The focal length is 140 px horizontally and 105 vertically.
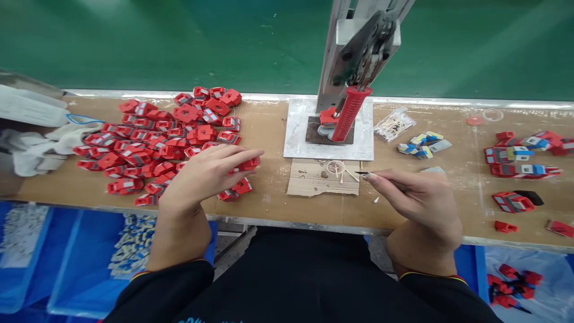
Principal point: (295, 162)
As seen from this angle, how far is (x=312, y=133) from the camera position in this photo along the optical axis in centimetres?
29.8

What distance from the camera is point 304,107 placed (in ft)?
1.116

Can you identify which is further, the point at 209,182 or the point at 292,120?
the point at 292,120

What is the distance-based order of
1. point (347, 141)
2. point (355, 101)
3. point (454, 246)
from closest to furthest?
point (355, 101) → point (454, 246) → point (347, 141)

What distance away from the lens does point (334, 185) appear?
0.314m

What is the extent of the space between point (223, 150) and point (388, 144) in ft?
1.134

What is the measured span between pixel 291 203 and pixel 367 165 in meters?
0.208

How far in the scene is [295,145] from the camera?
1.055 ft

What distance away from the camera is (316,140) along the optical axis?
0.299 metres

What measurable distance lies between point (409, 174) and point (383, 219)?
0.692ft

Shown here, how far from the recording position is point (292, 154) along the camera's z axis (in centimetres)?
31.9

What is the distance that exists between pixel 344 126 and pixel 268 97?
0.288 meters

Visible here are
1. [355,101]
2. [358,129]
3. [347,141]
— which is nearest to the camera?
[355,101]

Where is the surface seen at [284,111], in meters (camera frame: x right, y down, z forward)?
(-0.028, -0.171, 0.356)

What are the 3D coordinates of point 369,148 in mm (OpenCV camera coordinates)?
(165, -41, 312)

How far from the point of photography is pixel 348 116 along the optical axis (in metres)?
0.161

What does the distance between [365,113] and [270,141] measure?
239 millimetres

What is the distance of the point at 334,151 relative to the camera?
31.3 cm

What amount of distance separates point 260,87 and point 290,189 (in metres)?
0.364

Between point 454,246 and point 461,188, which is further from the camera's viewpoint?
point 461,188

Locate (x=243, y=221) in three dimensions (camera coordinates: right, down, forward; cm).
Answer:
(-11.8, 17.9, 32.2)

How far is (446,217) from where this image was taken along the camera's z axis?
155 millimetres

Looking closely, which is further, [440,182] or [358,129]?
[358,129]
